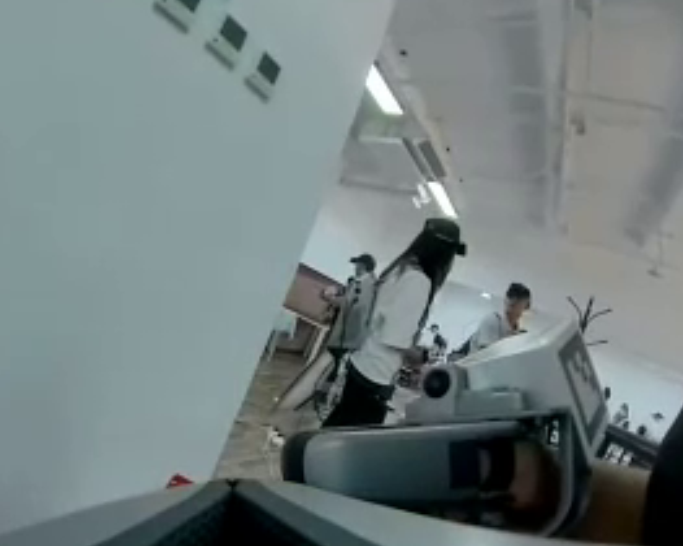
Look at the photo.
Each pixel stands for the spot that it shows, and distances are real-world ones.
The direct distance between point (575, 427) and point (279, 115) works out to 88.7 cm.
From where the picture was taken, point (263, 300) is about 103.7 cm away.
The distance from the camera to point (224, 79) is 74.1 cm.
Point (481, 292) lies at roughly 551.4 cm from the camera.
